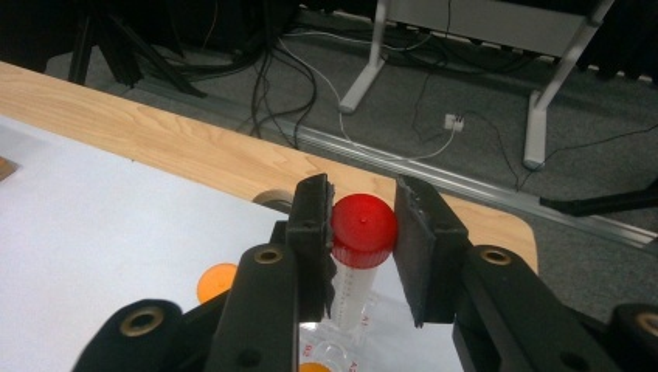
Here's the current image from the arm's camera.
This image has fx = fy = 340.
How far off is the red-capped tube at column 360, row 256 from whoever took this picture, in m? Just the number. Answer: 0.09
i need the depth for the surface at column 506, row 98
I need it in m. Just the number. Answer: 1.52
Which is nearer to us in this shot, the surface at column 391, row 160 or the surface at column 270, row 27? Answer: surface at column 391, row 160
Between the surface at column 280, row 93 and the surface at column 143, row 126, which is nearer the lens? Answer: surface at column 143, row 126
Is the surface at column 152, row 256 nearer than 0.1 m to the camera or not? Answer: no
